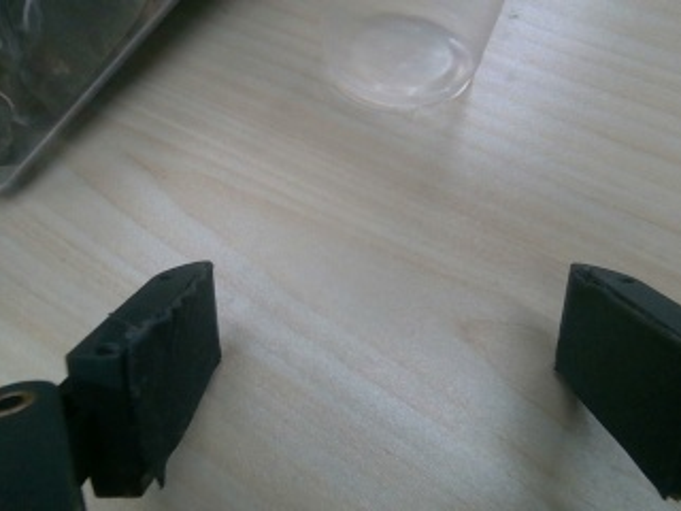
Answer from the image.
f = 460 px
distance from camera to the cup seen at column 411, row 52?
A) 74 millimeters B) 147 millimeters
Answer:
B
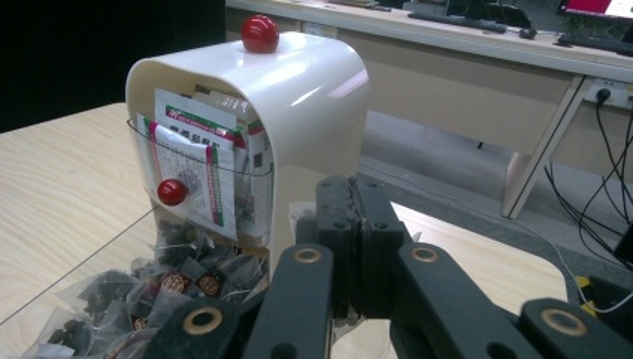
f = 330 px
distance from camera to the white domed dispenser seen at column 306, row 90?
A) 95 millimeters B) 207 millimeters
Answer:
B
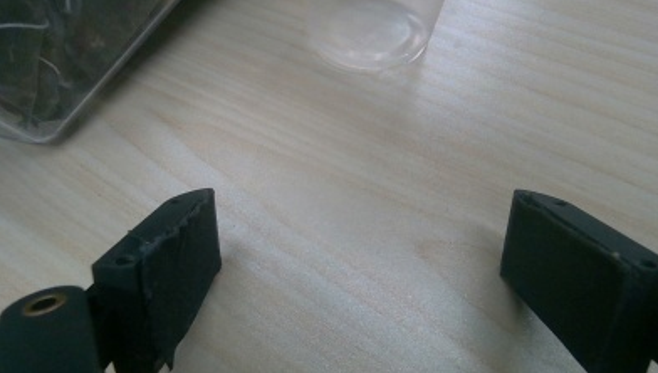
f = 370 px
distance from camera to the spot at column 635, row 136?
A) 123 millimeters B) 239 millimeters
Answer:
A
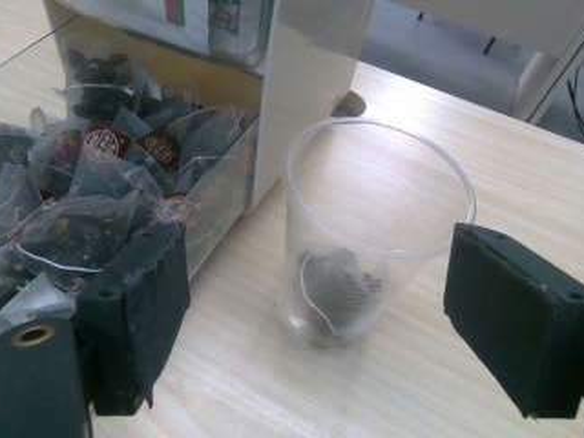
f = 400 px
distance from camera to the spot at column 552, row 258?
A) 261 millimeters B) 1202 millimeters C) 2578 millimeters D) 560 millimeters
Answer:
A
